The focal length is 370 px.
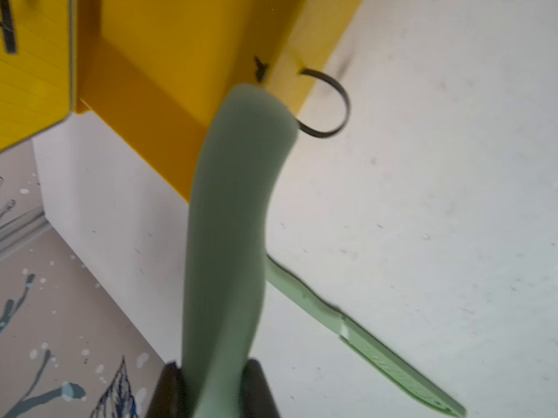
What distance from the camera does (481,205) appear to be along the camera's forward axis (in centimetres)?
20.1

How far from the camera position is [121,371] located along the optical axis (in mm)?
658

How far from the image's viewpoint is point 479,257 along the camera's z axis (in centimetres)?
21.6

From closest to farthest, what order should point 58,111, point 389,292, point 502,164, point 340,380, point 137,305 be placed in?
point 502,164 → point 58,111 → point 389,292 → point 340,380 → point 137,305

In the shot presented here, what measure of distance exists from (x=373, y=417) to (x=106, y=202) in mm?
362

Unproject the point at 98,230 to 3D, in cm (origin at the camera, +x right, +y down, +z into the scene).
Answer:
(-27.5, 3.2, 52.4)

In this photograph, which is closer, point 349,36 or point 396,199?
point 349,36

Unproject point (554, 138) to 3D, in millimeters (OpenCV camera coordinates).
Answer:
(107, -28, 171)

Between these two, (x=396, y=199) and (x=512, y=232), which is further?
(x=396, y=199)

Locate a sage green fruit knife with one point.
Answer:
[227,231]

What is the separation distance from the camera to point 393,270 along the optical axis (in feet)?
0.824

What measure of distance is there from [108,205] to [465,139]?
0.412 m

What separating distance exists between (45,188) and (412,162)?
612mm

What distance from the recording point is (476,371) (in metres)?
0.258

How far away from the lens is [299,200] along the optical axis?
0.864 ft

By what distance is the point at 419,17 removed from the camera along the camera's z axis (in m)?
0.169

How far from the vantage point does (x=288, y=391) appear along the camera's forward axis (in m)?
0.417
